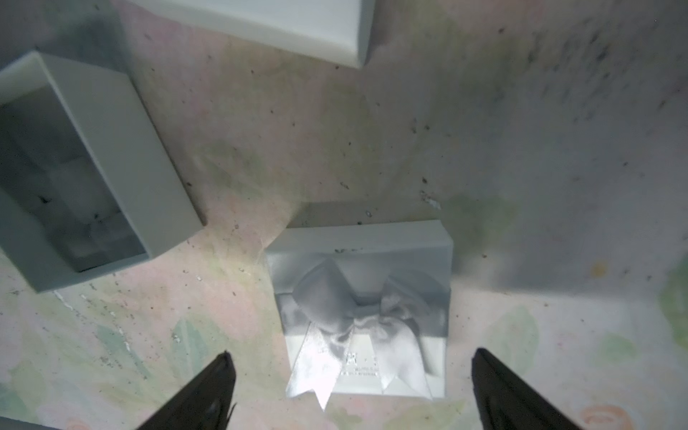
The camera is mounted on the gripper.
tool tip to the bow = 0.026 m
